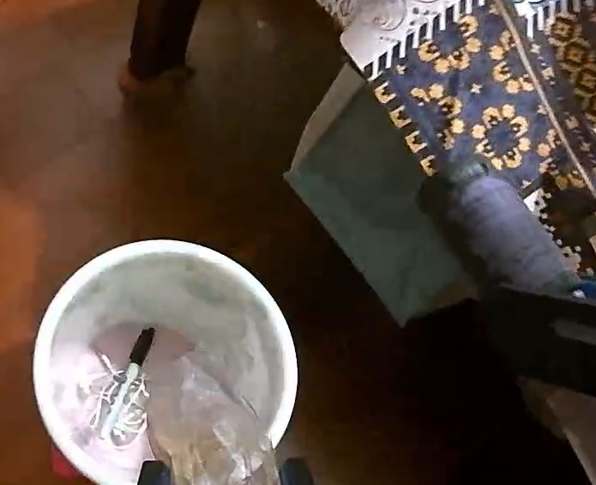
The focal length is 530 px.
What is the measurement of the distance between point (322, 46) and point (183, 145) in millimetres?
316

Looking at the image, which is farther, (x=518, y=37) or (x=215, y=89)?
(x=215, y=89)

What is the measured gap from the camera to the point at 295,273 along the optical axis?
0.623 metres

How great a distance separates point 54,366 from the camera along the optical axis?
33.7 centimetres

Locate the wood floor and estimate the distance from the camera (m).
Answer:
(22, 152), 0.555 m

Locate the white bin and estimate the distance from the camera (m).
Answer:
(283, 339), 0.376 m

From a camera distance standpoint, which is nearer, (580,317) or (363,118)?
(580,317)

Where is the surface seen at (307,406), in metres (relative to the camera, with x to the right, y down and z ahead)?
(0.012, 0.180, 0.563)

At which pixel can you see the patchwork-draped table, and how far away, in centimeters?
[551, 50], 28.7 centimeters

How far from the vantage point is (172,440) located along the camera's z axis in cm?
10.9

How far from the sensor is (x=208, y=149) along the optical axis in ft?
2.125

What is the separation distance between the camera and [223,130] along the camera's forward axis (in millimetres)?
668

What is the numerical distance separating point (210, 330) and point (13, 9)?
1.839ft

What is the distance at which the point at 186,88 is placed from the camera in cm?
67.4

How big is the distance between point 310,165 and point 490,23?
1.246 feet

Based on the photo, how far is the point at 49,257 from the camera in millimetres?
521

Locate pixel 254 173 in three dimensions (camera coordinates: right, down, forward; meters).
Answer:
(-0.053, -0.087, 0.658)

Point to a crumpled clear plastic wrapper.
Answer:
[222,469]

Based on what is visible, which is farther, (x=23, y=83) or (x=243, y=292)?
(x=23, y=83)

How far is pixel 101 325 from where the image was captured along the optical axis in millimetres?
457

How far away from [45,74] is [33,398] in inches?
16.24

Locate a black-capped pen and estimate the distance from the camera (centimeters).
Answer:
(129, 384), 47.1 centimeters
